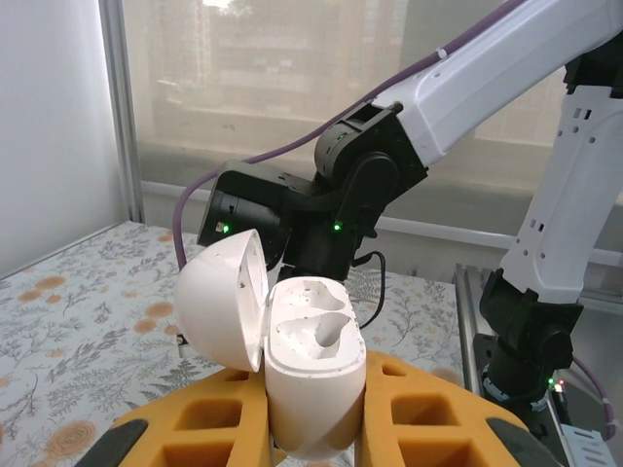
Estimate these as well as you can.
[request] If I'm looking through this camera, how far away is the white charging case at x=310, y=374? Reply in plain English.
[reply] The white charging case at x=310, y=374 appears at a camera distance of 6.8 centimeters.
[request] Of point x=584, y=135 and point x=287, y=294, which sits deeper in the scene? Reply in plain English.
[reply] Of point x=584, y=135 and point x=287, y=294, the one with the larger depth is point x=584, y=135.
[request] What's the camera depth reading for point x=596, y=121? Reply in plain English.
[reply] The camera is separated from point x=596, y=121 by 30.5 centimeters.
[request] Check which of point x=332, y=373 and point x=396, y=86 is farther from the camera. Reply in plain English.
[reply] Of point x=332, y=373 and point x=396, y=86, the one farther from the camera is point x=396, y=86.
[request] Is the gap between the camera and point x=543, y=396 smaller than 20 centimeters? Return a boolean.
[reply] False
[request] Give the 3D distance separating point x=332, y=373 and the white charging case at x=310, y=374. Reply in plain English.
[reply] As the crow flies, point x=332, y=373 to the white charging case at x=310, y=374 is 0.4 centimeters.
